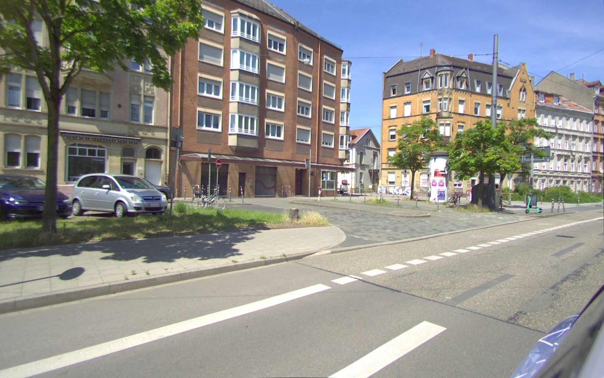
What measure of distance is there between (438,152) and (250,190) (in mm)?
16031

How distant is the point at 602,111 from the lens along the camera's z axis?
5584 centimetres

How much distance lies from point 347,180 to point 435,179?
2811cm

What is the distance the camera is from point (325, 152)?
114 ft

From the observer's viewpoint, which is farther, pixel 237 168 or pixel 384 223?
pixel 237 168

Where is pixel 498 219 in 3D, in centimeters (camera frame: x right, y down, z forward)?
(1008, 163, 1569)

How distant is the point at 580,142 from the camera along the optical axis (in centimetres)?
5389

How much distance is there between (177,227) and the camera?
28.9ft

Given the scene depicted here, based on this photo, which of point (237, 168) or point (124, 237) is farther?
point (237, 168)

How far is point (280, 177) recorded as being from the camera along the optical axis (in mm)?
30494

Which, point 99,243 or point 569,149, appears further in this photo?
point 569,149

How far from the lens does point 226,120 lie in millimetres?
26740

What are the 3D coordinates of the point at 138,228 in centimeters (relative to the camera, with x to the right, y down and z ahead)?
(-443, 114, 865)

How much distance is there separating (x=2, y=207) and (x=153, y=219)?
385cm

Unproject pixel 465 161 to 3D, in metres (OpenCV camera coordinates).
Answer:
(10.75, -1.45, 20.03)

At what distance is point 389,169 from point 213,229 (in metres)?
44.2

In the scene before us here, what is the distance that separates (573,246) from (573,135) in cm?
6075

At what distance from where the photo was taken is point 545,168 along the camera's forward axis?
50.9m

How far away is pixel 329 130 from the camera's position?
3523 cm

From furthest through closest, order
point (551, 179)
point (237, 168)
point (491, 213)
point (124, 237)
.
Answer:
point (551, 179) → point (237, 168) → point (491, 213) → point (124, 237)

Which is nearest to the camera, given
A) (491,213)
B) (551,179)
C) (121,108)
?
(491,213)

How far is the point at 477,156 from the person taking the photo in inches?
756

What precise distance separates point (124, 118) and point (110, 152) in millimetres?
2523
